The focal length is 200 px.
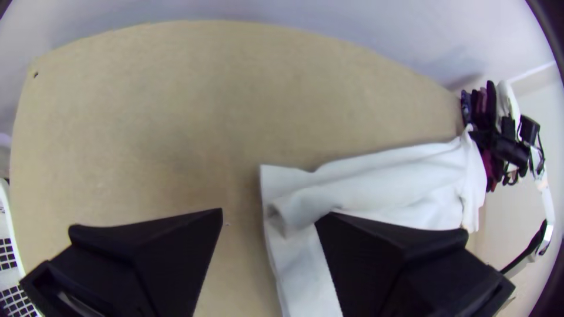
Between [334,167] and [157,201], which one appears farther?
[334,167]

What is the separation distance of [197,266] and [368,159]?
0.555 feet

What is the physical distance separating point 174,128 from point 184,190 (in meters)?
0.046

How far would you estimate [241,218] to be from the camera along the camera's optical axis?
0.461 feet

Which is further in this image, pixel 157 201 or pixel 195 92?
pixel 195 92

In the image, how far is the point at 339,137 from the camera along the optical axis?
0.182m

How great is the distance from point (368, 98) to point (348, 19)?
0.142 m

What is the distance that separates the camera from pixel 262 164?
152 mm

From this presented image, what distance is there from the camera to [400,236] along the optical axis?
5.2 cm

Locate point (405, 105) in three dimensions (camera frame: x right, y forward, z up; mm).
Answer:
(203, 240, 83)

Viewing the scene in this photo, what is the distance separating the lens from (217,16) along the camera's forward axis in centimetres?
19.9

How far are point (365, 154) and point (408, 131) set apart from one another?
114mm

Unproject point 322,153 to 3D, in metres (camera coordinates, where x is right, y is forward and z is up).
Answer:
(0.048, 0.172, 0.008)

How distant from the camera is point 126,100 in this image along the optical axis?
12.4cm

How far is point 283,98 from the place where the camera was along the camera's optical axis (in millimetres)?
168

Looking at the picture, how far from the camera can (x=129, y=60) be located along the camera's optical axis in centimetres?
12.7
